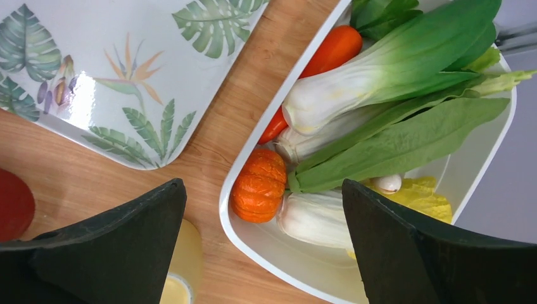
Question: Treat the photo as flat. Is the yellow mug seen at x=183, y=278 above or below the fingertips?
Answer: Below.

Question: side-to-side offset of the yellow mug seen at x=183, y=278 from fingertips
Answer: 0.066 metres left.

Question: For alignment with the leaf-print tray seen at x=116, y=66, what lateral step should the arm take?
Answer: 0.153 metres left.

